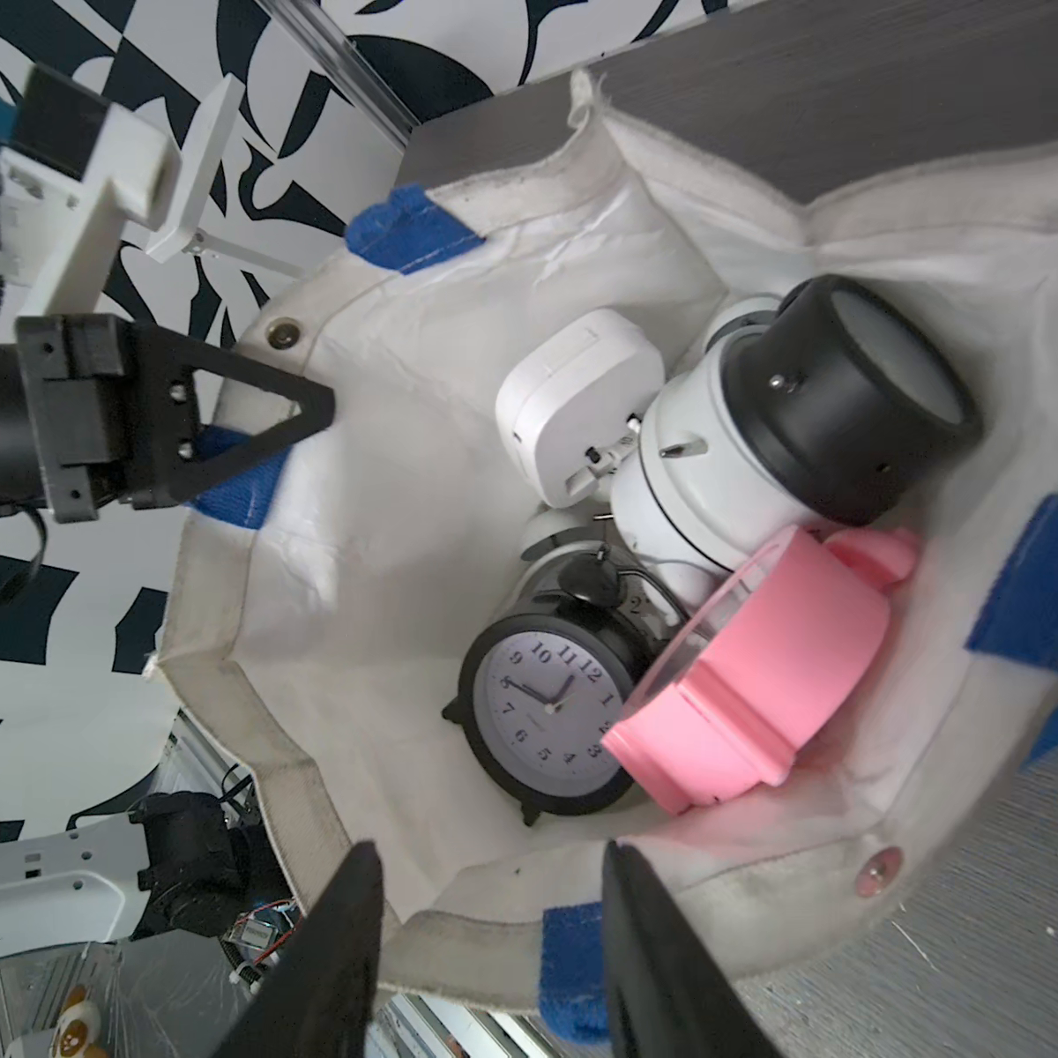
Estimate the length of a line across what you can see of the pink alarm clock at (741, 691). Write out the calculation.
Real span ≈ 11.8 cm
Endpoints: (657, 803), (865, 529)
Span in the image = √((865 − 657)² + (803 − 529)²) = 344 px
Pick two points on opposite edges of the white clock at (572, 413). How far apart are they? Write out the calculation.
Real span ≈ 7.9 cm
Endpoints: (515, 465), (651, 343)
Span in the image = √((651 − 515)² + (465 − 343)²) = 183 px
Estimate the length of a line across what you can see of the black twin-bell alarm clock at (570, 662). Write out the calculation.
Real span ≈ 13.0 cm
Endpoints: (516, 799), (614, 556)
Span in the image = √((614 − 516)² + (799 − 556)²) = 262 px
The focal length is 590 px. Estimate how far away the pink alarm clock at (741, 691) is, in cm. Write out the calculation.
Distance from the camera = focal length × real span ÷ span in the image = 590 × 11.8 ÷ 344 = 20.2 cm
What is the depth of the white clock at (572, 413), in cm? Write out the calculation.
Distance from the camera = focal length × real span ÷ span in the image = 590 × 7.9 ÷ 183 = 25.5 cm
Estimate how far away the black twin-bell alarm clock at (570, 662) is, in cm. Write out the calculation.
Distance from the camera = focal length × real span ÷ span in the image = 590 × 13.0 ÷ 262 = 29.3 cm
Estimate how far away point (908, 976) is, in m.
0.273
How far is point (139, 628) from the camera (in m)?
0.699
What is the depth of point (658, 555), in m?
0.263
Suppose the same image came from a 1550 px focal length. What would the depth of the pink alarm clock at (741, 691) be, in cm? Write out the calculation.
Distance from the camera = focal length × real span ÷ span in the image = 1550 × 11.8 ÷ 344 = 53.2 cm
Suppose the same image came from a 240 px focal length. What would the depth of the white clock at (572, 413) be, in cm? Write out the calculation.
Distance from the camera = focal length × real span ÷ span in the image = 240 × 7.9 ÷ 183 = 10.4 cm
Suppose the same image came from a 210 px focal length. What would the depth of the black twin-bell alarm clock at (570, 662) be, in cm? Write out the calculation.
Distance from the camera = focal length × real span ÷ span in the image = 210 × 13.0 ÷ 262 = 10.4 cm
